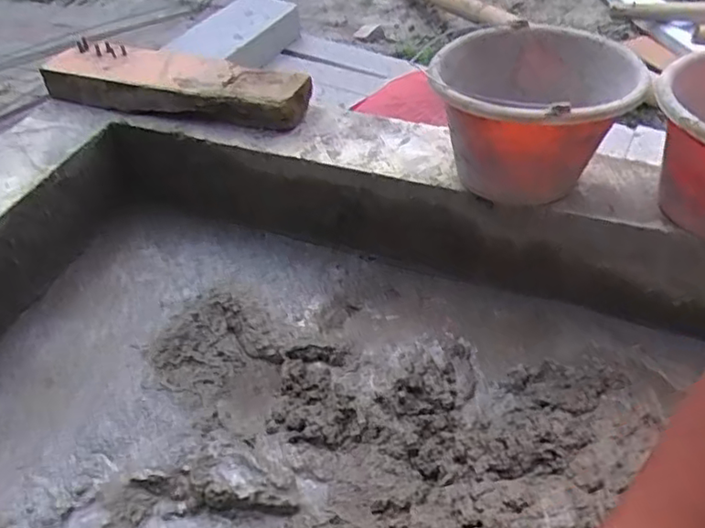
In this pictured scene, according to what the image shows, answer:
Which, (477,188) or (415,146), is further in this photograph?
(415,146)

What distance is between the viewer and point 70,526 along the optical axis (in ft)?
2.44

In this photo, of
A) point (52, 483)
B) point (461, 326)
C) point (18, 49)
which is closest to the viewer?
point (52, 483)

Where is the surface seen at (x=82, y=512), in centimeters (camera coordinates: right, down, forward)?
(-32.9, 30.3, 75.4)

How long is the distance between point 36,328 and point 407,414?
1.819ft

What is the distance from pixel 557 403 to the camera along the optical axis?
32.03 inches

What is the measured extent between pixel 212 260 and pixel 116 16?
6.706 ft

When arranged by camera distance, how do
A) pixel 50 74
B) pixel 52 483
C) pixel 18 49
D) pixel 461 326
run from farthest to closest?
1. pixel 18 49
2. pixel 50 74
3. pixel 461 326
4. pixel 52 483

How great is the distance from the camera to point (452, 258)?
946mm

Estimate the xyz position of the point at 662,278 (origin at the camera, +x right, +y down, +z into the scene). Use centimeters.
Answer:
(39.5, 1.8, 82.7)

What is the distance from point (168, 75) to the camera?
0.99 metres

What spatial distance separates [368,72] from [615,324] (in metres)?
1.18

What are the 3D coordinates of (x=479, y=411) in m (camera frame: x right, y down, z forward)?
(0.162, 0.189, 0.818)

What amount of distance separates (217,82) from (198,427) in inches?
20.71

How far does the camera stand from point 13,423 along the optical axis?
81.9 centimetres

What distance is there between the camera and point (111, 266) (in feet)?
3.26

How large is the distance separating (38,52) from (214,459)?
1956 millimetres

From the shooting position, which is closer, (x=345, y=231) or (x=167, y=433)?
(x=167, y=433)

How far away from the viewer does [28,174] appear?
0.92m

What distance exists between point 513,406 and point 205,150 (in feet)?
1.95

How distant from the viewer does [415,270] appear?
38.45 inches

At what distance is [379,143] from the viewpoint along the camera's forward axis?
0.95 m

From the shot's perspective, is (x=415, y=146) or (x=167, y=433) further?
(x=415, y=146)
